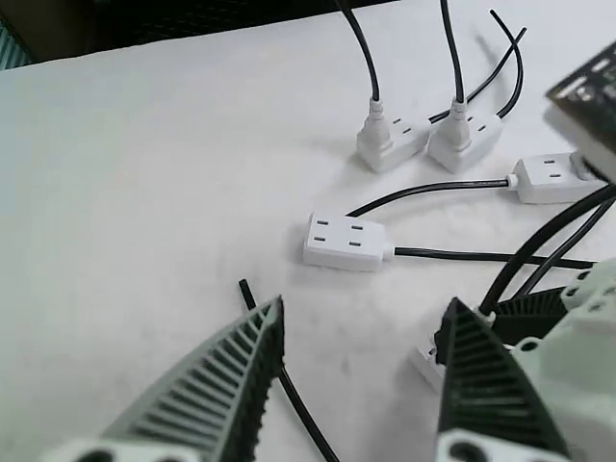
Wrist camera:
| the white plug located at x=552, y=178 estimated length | 0.05 meters |
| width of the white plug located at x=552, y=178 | 0.03 meters |
